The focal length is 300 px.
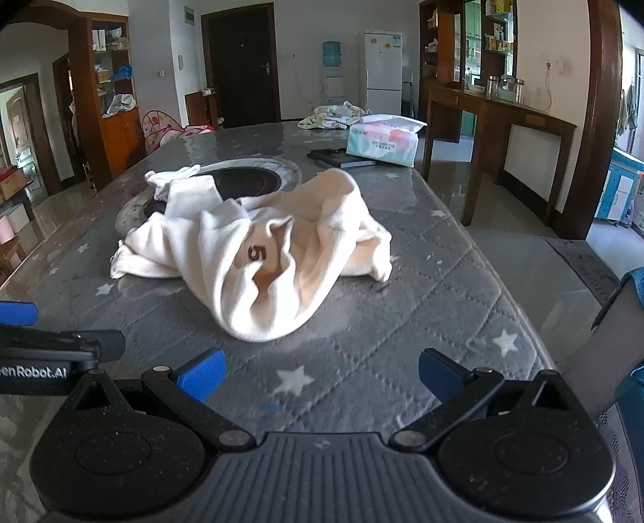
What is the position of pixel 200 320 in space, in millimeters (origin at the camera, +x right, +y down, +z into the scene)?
(-95, 33, 221)

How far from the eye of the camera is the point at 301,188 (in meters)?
0.332

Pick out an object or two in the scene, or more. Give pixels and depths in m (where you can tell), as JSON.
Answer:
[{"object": "worktop", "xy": [435, 322], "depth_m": 0.212}, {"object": "crumpled cream garment", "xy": [257, 257]}]

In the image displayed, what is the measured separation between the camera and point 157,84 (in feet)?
8.589

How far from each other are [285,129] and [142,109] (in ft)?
10.898

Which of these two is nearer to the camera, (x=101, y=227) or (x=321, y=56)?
(x=101, y=227)

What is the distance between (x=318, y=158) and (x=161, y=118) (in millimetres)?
3479

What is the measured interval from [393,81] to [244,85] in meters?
2.083

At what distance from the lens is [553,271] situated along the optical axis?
4.215 feet

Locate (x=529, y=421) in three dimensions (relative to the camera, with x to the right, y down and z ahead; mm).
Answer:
(47, 32, 50)

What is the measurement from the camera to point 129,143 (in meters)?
2.707

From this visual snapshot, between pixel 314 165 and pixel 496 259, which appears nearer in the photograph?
pixel 314 165

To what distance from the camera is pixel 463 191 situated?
2055 millimetres

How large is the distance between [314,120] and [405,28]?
12.824 feet

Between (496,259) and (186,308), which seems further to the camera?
(496,259)

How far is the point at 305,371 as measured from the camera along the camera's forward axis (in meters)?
0.184

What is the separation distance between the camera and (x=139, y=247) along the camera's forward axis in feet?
0.850

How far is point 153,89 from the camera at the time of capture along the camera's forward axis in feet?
8.692
